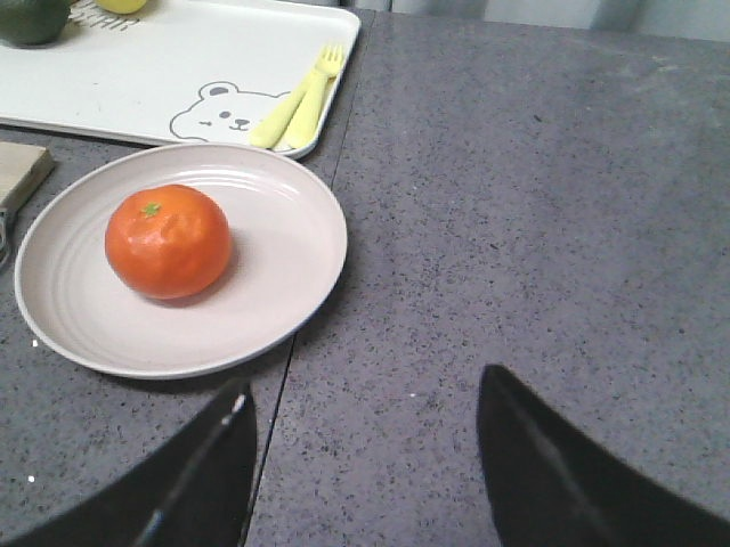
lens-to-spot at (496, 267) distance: 38 centimetres
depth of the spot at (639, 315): 35 centimetres
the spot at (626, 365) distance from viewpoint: 33 centimetres
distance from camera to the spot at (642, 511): 7 centimetres
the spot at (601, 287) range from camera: 37 centimetres
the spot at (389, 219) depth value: 41 centimetres
